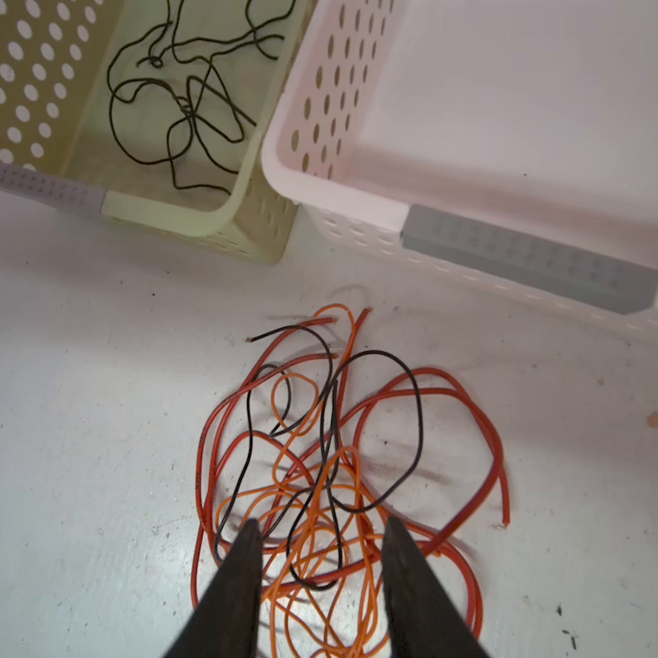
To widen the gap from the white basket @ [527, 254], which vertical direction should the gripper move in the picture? down
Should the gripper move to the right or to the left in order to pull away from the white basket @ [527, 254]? left
